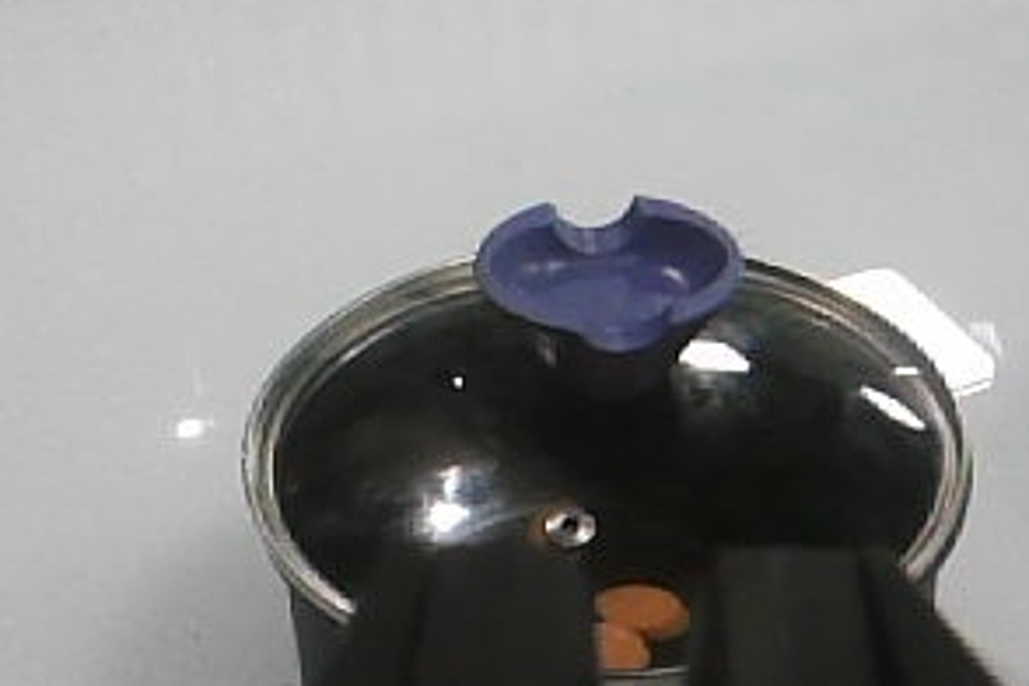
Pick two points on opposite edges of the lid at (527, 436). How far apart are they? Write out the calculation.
Actual size ≈ 16.9 cm
Edges: (245, 447), (955, 421)
Apparent size = √((955 − 245)² + (447 − 421)²) = 710 px
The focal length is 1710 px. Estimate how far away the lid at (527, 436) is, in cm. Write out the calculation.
Distance from the camera = focal length × actual size ÷ apparent size = 1710 × 16.9 ÷ 710 = 40.7 cm
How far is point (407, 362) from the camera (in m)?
0.441
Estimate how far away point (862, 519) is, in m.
0.398
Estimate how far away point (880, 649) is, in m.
0.096
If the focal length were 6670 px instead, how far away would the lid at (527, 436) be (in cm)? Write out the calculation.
Distance from the camera = focal length × actual size ÷ apparent size = 6670 × 16.9 ÷ 710 = 158.8 cm
